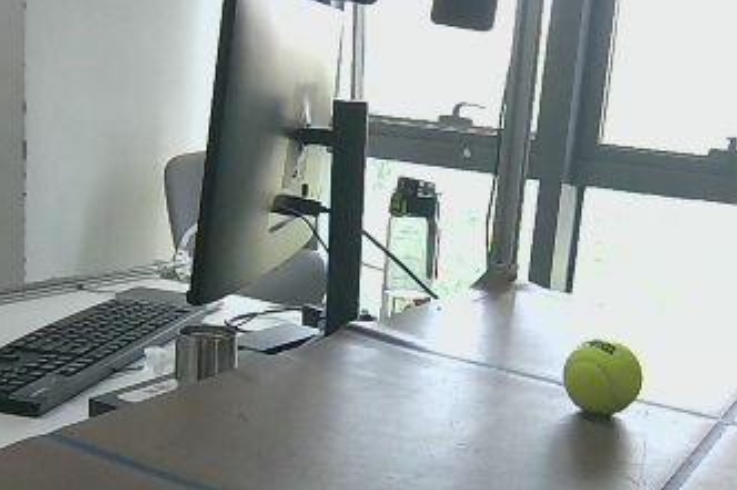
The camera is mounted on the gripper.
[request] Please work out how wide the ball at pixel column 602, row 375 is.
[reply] 6.5 centimetres.
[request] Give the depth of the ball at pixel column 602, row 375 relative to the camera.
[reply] 86.5 centimetres.
